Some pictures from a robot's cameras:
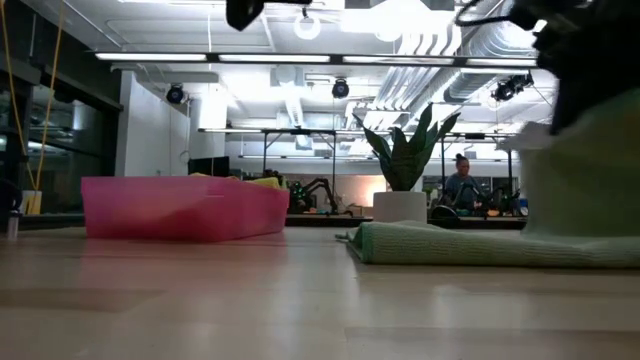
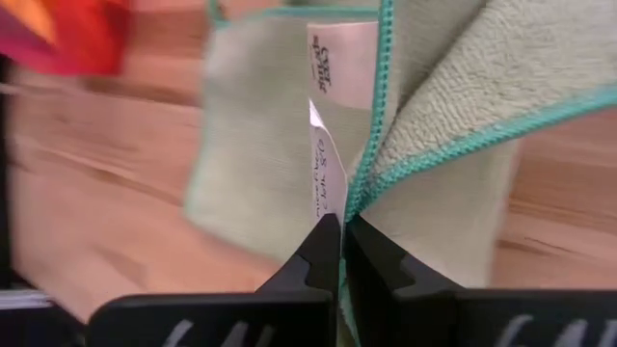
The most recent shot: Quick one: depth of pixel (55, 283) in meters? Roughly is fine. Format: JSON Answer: {"answer_m": 0.47}
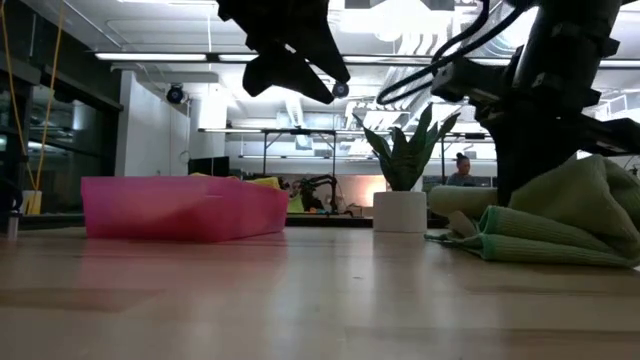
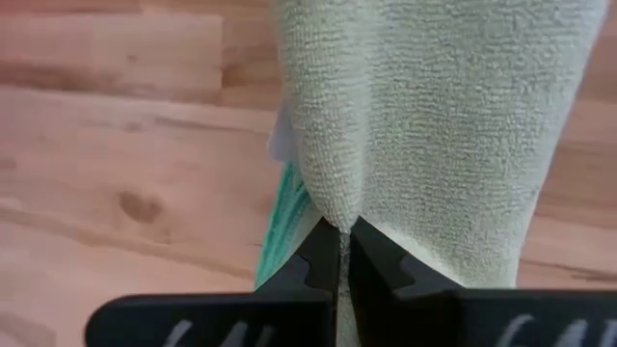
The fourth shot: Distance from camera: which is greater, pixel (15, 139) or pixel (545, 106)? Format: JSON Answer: {"answer": "pixel (15, 139)"}
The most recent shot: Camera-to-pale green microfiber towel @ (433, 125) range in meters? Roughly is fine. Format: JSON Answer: {"answer_m": 0.12}
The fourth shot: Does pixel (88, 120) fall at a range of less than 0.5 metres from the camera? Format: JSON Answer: {"answer": true}
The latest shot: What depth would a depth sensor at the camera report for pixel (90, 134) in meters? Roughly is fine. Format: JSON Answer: {"answer_m": 0.19}
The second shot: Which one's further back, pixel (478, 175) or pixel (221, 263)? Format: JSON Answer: {"answer": "pixel (221, 263)"}
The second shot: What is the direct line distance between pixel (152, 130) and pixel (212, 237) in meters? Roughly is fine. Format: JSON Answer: {"answer_m": 0.13}
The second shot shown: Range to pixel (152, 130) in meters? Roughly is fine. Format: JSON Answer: {"answer_m": 0.32}
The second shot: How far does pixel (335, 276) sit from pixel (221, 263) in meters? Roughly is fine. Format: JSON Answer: {"answer_m": 0.25}
